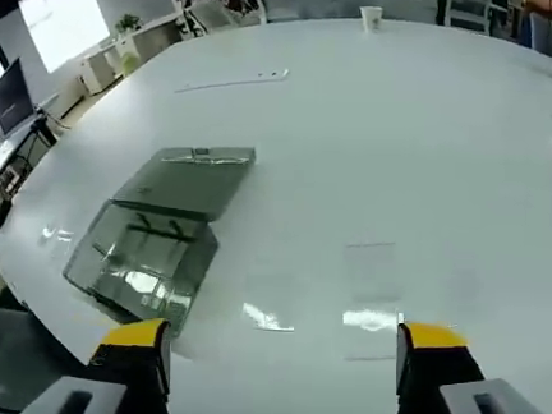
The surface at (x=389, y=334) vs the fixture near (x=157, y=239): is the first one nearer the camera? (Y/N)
Y

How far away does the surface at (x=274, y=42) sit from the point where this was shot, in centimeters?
roughly 72.3 centimeters

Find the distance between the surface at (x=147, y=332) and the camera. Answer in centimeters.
roughly 8.8 centimeters

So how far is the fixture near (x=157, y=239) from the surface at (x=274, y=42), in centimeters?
roughly 70.4 centimeters

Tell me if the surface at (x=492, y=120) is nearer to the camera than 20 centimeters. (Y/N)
N

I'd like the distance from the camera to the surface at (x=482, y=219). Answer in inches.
roughly 9.0 inches

